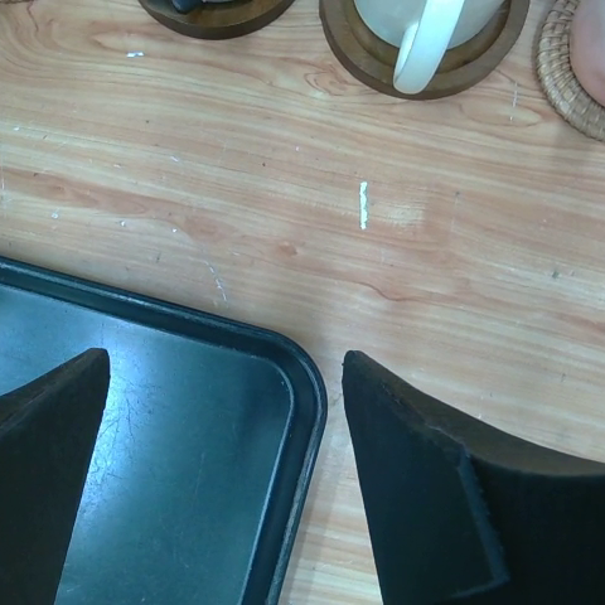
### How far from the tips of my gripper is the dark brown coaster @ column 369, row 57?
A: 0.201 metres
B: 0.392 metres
A

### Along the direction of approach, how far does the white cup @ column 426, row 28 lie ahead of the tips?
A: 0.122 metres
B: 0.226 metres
A

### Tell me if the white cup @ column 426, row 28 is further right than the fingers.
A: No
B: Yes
B

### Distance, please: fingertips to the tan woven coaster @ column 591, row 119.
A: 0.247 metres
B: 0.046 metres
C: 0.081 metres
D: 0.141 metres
A

